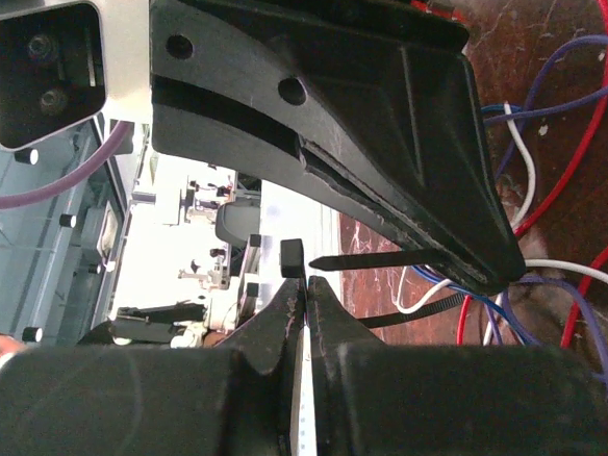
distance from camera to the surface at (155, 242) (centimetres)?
Approximately 299.6 centimetres.
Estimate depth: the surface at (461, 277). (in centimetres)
Maybe 11.3 centimetres.
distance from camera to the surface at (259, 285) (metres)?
That's 0.811 metres.
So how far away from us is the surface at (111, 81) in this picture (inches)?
That's 5.8 inches.
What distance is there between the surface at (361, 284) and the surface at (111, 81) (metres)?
About 0.191 metres.
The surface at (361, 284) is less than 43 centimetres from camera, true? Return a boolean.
True
